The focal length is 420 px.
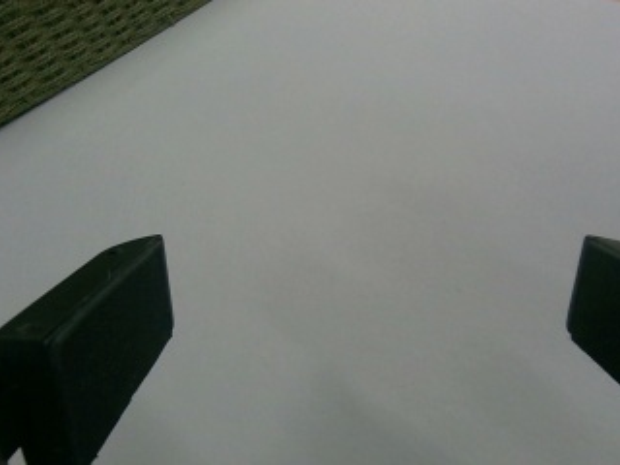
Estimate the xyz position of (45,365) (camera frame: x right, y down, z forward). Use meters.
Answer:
(-0.036, 0.018, 0.059)

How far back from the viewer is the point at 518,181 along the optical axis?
0.793ft

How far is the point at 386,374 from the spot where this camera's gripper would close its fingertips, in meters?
0.10

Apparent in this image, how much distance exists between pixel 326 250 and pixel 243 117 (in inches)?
5.59

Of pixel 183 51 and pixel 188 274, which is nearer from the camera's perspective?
pixel 188 274

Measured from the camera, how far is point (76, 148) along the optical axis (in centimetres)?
33.5

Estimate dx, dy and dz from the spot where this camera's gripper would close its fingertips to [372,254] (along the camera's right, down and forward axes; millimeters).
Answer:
(21, 6, 119)

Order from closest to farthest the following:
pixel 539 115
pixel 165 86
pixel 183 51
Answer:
pixel 539 115 → pixel 165 86 → pixel 183 51

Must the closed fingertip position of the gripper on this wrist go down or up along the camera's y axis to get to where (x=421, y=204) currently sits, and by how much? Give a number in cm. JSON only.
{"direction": "up", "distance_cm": 2.3}

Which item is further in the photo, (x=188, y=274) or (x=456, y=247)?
(x=188, y=274)

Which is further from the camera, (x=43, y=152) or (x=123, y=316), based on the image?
(x=43, y=152)

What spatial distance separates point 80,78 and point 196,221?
0.23 m

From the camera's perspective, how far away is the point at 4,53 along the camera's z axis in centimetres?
34.7

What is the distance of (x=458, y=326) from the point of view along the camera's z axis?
19.9cm

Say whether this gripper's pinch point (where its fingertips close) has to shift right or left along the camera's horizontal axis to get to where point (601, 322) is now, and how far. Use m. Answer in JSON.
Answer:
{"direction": "right", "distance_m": 0.046}

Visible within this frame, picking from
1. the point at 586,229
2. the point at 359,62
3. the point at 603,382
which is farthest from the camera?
the point at 359,62

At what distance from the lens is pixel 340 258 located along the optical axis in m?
0.23

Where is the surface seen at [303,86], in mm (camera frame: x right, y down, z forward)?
(-5, -116, 333)

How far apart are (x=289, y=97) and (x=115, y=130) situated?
0.464 feet

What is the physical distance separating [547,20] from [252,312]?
1.067 feet

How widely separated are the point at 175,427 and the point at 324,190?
152 mm

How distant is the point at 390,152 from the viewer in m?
0.27

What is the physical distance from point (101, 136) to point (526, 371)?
0.33 metres

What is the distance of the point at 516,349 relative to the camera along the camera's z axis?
18.7 centimetres

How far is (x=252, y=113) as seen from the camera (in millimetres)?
323

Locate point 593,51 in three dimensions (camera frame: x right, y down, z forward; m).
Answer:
(0.208, -0.133, 0.297)

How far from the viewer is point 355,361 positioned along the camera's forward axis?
198 mm
